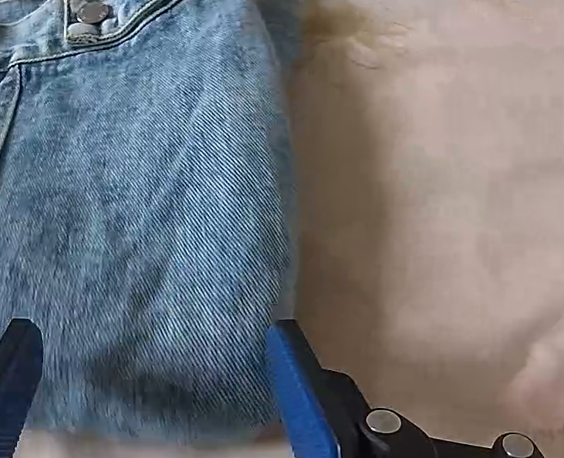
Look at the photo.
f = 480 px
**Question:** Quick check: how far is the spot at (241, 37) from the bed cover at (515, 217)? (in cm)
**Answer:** 14.0 cm.

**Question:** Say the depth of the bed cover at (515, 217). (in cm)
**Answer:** 19.3 cm.

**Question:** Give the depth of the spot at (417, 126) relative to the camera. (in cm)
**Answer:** 20.9 cm.

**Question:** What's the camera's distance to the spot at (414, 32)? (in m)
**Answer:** 0.238 m.

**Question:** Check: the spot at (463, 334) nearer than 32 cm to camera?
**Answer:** Yes.

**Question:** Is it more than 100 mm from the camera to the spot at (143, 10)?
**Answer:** Yes.

